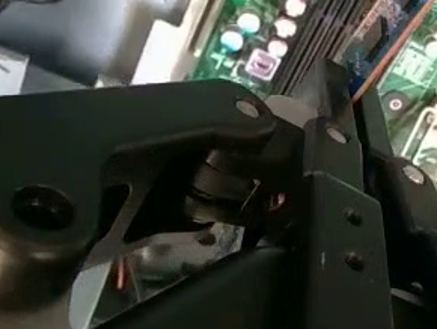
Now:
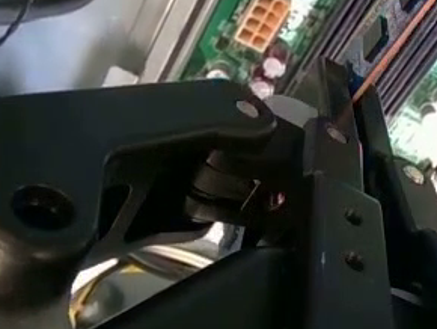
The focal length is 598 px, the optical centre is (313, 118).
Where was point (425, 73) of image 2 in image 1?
[426, 10]
